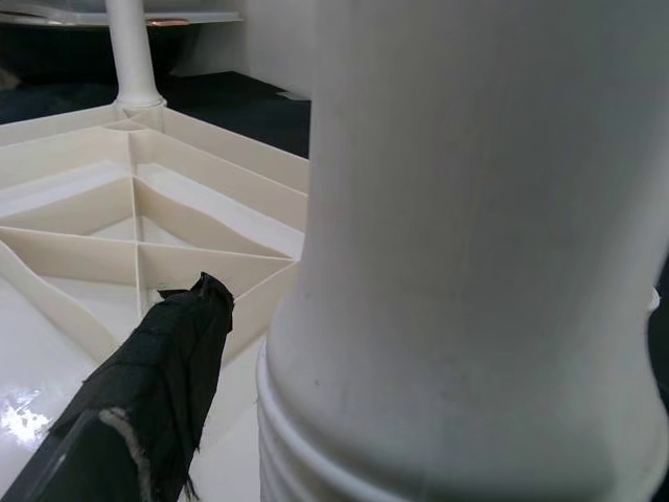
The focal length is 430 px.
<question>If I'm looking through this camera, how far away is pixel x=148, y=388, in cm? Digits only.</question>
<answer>6.2</answer>
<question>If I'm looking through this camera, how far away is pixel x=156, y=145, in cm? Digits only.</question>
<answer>40.0</answer>
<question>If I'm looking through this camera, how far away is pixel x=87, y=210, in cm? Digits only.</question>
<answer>29.8</answer>
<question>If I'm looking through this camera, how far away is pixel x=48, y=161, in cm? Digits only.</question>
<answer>36.1</answer>
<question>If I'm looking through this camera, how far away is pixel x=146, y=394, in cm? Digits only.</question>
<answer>6.1</answer>
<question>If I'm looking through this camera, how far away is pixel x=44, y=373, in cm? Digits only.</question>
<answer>19.7</answer>
